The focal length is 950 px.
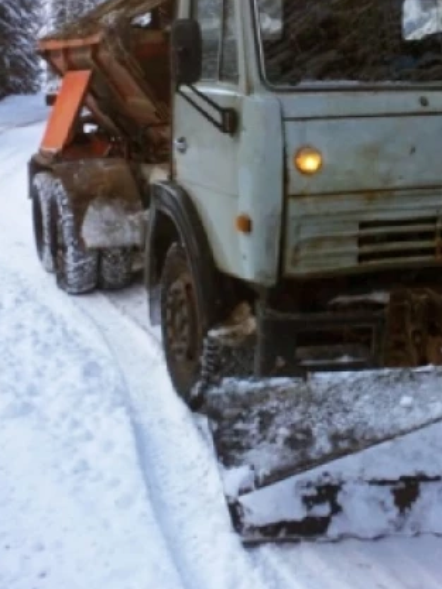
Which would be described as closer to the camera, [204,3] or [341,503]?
[341,503]

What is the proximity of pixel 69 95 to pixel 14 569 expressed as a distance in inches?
228

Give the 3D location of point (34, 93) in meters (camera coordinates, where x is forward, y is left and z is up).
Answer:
(50.36, 9.74, 10.53)

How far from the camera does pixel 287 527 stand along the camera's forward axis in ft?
12.2

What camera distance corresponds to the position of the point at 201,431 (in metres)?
5.23

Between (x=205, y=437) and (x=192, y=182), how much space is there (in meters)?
1.45

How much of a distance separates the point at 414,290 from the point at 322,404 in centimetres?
108

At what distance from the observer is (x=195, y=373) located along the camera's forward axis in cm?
549

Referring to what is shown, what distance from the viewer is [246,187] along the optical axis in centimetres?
445

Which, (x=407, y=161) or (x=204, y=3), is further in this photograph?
(x=204, y=3)

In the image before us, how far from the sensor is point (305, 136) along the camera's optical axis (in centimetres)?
430

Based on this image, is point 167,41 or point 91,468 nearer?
point 91,468

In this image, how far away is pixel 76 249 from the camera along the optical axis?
26.4 ft

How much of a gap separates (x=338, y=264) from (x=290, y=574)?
4.74 ft

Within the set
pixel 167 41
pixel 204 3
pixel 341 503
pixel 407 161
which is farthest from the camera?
pixel 167 41

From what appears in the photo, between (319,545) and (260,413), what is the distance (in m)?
0.64

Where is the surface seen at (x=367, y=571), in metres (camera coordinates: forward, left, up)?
(3.76, -0.57, -1.08)

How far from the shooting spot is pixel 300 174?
4297 mm

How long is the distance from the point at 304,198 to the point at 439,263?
78 centimetres

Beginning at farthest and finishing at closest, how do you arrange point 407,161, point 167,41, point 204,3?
point 167,41
point 204,3
point 407,161

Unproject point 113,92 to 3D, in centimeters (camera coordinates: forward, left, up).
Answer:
(817, 92, 173)

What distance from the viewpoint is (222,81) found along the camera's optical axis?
5010mm

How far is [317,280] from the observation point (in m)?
4.67
